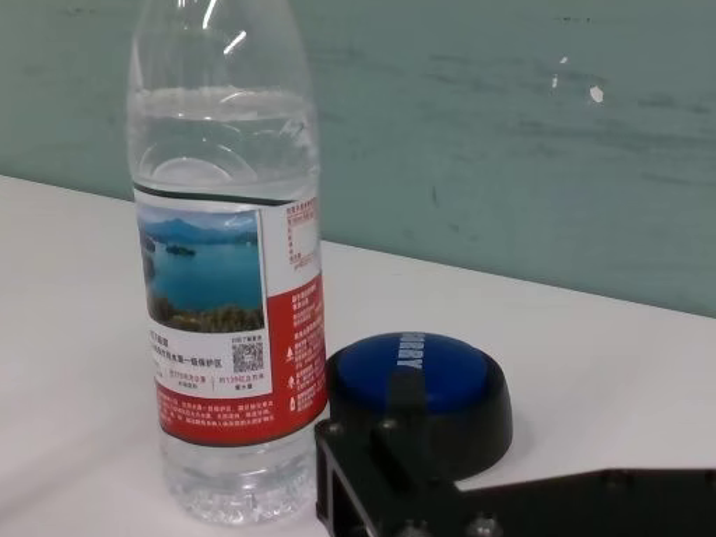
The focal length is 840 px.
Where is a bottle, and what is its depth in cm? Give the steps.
Position in the image: (221, 116)
Endpoints: (138, 222), (318, 217)
Size in pixels = sqrt((318 - 138)**2 + (222 - 217)**2) = 180 px
Physical size ~ 5.9 cm
Distance from the camera = focal length * physical size / size in pixels = 840 * 5.9 / 180 = 27.5 cm
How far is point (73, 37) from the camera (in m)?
0.726
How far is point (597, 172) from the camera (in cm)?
51.3
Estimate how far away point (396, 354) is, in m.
0.355
